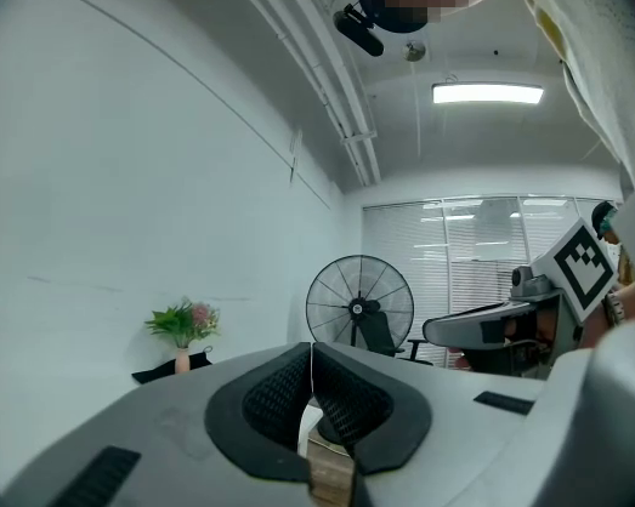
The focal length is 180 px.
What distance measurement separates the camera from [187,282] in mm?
672

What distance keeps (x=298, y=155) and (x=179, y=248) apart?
1306 mm

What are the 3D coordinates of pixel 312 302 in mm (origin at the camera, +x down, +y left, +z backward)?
(355, 33, -1292)

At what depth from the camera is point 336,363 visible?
8.1 centimetres

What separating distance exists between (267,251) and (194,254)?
499 millimetres

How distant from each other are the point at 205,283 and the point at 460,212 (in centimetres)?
271.3

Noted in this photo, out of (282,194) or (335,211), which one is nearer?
(282,194)

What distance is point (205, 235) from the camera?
76.1 cm

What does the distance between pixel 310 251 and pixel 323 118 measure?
1847mm

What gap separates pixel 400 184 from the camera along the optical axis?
7.704ft

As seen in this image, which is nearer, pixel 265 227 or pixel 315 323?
pixel 265 227

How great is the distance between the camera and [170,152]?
0.579 meters

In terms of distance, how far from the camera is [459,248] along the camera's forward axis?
6.330ft

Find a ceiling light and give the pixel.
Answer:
[486,94]

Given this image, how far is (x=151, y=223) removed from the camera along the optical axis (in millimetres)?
534

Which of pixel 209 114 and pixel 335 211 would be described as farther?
pixel 335 211

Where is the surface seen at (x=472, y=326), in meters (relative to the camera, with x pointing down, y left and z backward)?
(0.065, -0.139, -0.130)

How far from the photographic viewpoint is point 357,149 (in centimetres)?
187.0
